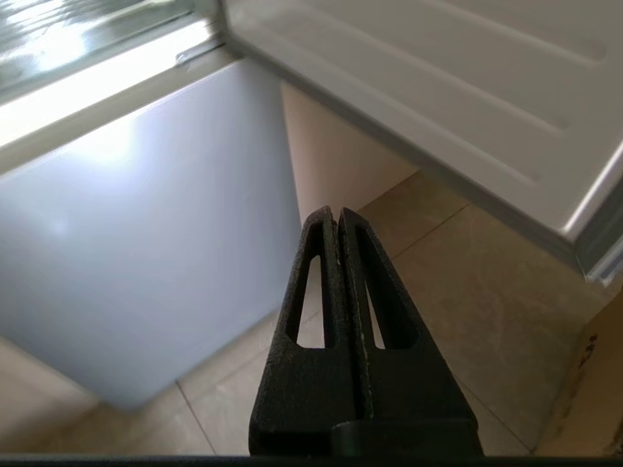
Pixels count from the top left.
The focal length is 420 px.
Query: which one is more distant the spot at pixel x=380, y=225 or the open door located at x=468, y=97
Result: the spot at pixel x=380, y=225
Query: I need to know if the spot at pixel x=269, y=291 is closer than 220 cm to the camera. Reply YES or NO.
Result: YES
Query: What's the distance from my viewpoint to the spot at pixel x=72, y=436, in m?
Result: about 1.073 m
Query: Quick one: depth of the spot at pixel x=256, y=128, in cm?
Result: about 76.9 cm
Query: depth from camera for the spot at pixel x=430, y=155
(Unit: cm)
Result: about 45.3 cm
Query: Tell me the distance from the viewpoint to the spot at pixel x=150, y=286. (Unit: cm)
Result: about 82.9 cm
